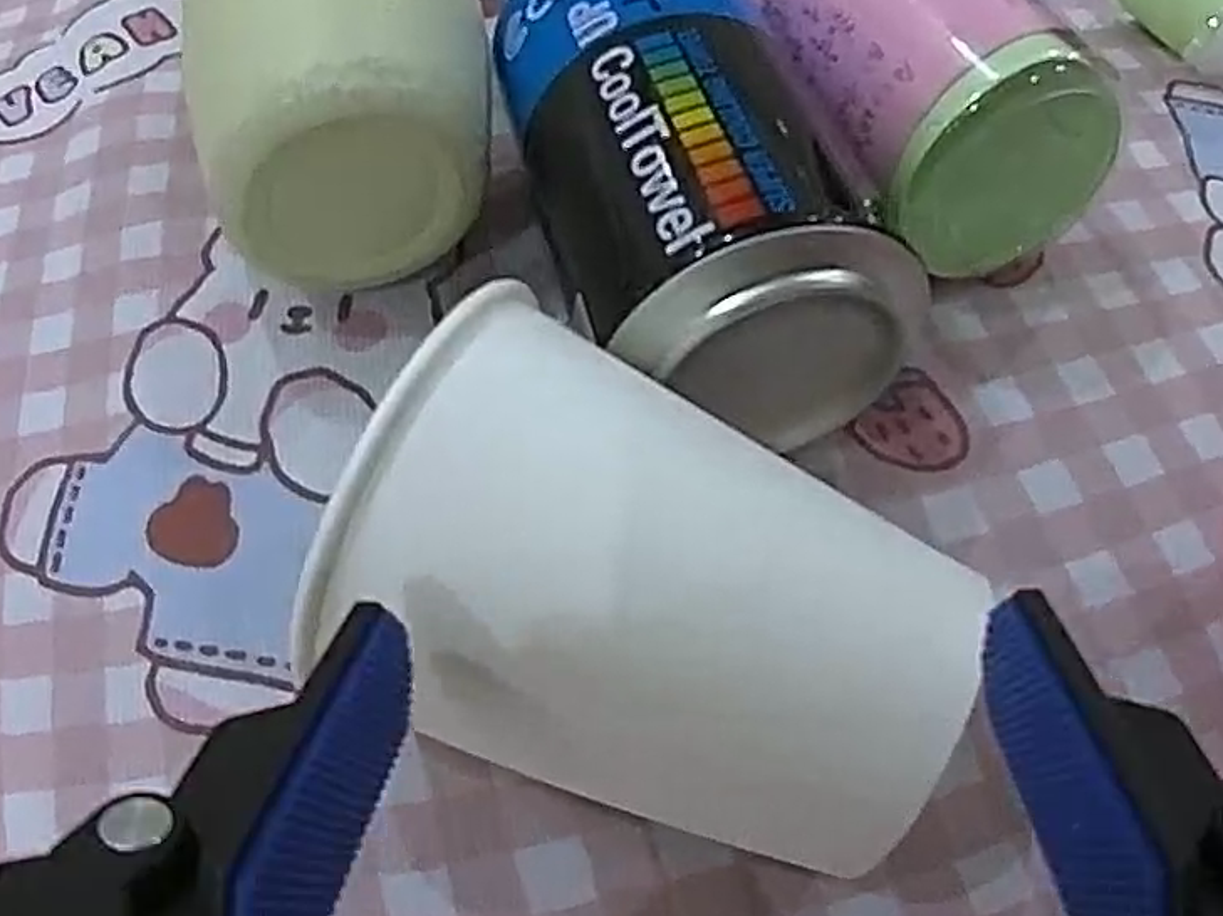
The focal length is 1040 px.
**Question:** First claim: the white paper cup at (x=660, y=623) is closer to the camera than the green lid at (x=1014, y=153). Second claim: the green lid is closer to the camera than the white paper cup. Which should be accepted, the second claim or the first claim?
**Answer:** The first claim.

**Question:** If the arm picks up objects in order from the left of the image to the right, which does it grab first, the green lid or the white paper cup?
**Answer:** The white paper cup.

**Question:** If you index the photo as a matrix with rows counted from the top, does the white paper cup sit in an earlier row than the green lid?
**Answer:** No.

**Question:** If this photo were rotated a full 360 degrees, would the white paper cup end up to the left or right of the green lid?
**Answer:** Left.

